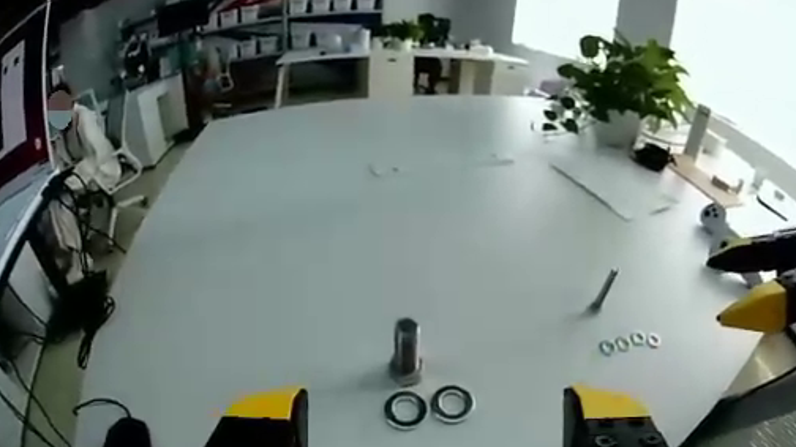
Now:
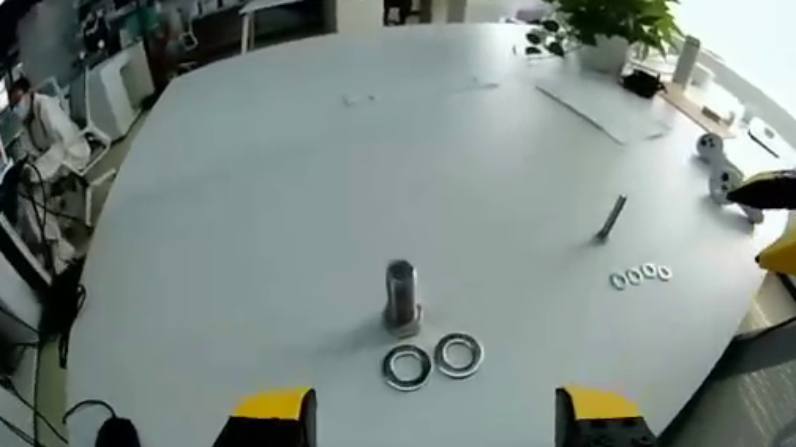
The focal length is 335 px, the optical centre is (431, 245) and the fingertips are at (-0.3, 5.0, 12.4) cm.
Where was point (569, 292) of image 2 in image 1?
[559, 356]
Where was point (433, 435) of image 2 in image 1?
out of view
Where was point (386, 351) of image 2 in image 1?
[388, 395]
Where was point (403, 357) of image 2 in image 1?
[404, 401]
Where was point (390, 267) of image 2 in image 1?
[399, 323]
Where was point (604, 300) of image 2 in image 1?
[592, 365]
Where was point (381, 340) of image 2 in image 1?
[385, 385]
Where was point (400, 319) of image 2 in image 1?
[404, 369]
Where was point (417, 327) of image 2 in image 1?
[418, 377]
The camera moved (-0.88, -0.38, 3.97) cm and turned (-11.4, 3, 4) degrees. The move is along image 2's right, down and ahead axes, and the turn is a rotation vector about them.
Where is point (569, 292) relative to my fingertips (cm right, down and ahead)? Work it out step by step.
In image 1: (559, 356)
Lens distortion: too large to triangulate
Depth ≈ 28.4 cm
Right of the camera ≈ 12.5 cm
Down from the camera ≈ 4.3 cm
Offset = (right, down, depth) - fingertips = (12.5, 4.3, 28.4) - (-0.3, 5.0, 12.4) = (12.8, -0.7, 16.0) cm
Would the fingertips close on that exact spot? no
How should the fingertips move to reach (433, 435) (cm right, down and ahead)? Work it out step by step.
In image 1: out of view, so can't triangulate
Depth ≈ 20.2 cm
Right of the camera ≈ 0.2 cm
Down from the camera ≈ 12.9 cm
Offset = (right, down, depth) - fingertips = (0.2, 12.9, 20.2) - (-0.3, 5.0, 12.4) = (0.5, 7.9, 7.8) cm
Would the fingertips close on that exact spot? no
